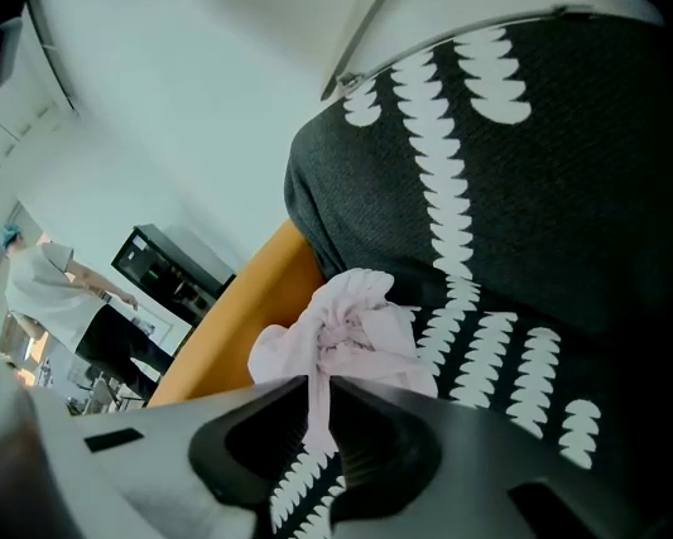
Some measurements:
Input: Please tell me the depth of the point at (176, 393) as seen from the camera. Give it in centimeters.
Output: 21 centimeters.
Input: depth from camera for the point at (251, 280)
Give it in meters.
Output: 0.30 meters.
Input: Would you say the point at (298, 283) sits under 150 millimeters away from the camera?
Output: No.
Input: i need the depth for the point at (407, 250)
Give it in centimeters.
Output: 22 centimeters.
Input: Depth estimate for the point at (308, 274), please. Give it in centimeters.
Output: 34 centimeters.
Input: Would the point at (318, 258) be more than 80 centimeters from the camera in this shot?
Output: No.
